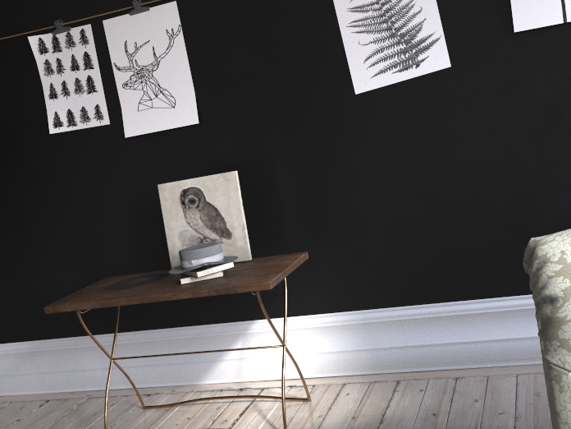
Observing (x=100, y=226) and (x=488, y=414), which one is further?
(x=100, y=226)

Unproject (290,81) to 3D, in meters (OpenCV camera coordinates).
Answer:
(0.03, -0.66, 3.64)

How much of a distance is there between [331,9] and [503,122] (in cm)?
97

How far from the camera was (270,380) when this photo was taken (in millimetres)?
3931

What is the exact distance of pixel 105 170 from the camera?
406 cm

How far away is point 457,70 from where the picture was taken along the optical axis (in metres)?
3.39

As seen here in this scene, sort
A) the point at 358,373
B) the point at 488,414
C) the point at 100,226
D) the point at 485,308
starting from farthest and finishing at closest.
the point at 100,226 > the point at 358,373 > the point at 485,308 > the point at 488,414

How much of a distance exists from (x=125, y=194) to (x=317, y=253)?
114cm

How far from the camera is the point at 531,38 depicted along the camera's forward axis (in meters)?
3.27

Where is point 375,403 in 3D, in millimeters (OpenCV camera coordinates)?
(410, 866, 3372)

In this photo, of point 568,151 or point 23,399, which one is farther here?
point 23,399

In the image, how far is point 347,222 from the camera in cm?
368

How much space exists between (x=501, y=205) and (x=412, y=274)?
1.78ft

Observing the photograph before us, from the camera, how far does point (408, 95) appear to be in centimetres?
347

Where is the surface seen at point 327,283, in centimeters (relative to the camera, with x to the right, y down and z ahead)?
(22, 36, 377)

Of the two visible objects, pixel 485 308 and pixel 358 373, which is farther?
pixel 358 373

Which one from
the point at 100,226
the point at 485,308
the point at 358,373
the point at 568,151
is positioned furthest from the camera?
the point at 100,226

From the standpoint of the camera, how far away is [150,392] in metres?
4.10

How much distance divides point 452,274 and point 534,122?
2.66 ft

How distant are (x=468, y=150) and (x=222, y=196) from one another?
1187 mm

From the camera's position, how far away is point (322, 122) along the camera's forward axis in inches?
143

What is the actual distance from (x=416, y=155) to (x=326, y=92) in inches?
21.2

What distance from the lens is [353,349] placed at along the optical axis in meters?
3.77
